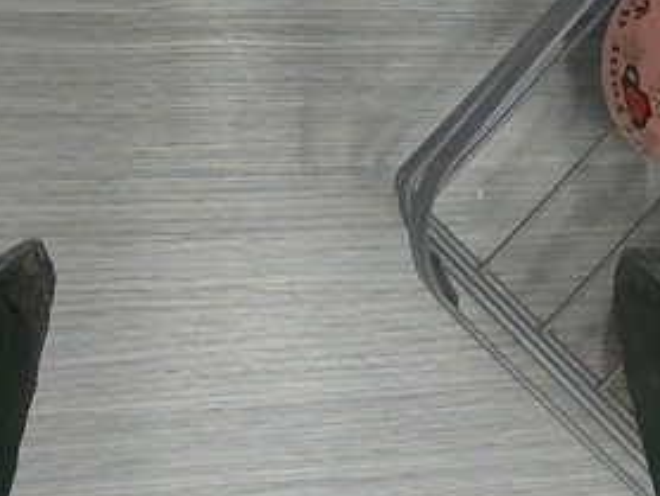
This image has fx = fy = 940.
What's the depth of the surface at (264, 174) in this frame? (Unit: mm) Just the number.
303
Could you estimate how far the surface at (568, 138) is from the camera? (Unit: mm) Just the number.
316
In terms of distance to the camera, which is greater: the surface at (561, 487) or the surface at (637, 376)?
surface at (561, 487)
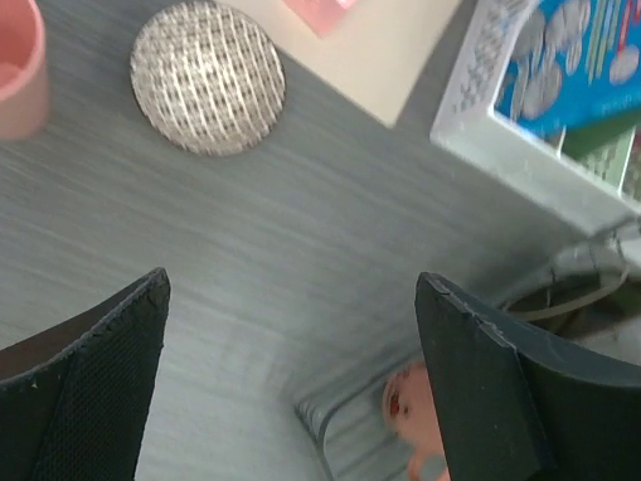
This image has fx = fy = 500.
What's the depth of the surface at (275, 453) in this frame? (Unit: mm) Just the number.
422
Could you estimate how far the surface at (17, 38) is from the camera? (Unit: mm) Just the number.
323
In terms of distance to the camera, which is greater: the surface at (213, 353) or the surface at (510, 416)?
surface at (213, 353)
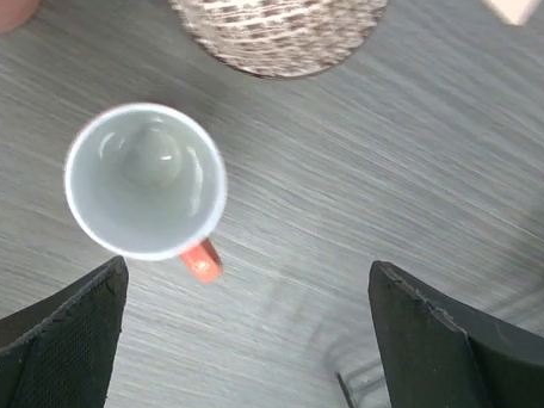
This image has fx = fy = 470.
What's the depth of the surface at (453, 257) in this frame? (Unit: mm) Just the number.
352
Could you estimate how far the surface at (241, 345) is from the camera? (Unit: mm) Just the number.
325
In terms of distance to the camera, which is greater: the surface at (20, 302) or the surface at (109, 211)?
surface at (20, 302)
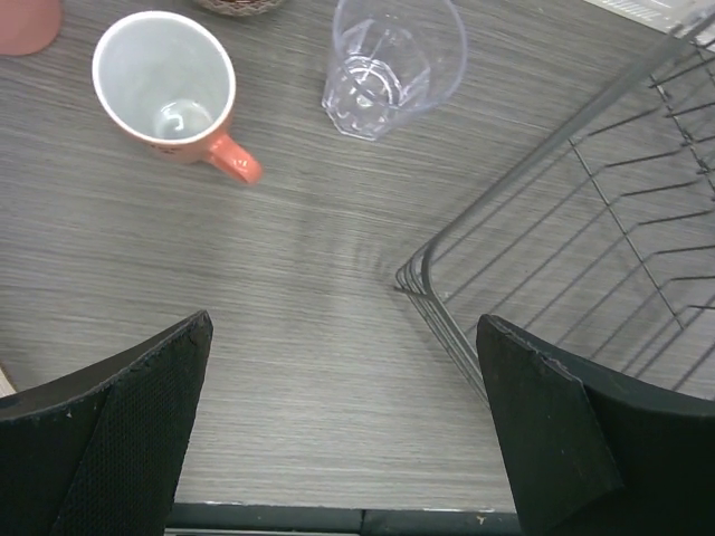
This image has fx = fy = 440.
What's the depth of the surface at (60, 172) in this frame? (Unit: mm) Just the number.
286
Could you estimate how far the surface at (32, 116) is from the camera? (Unit: mm) Just the number.
282
In terms of distance to the camera, which is greater: the surface at (609, 488) or the surface at (583, 255)?
surface at (583, 255)
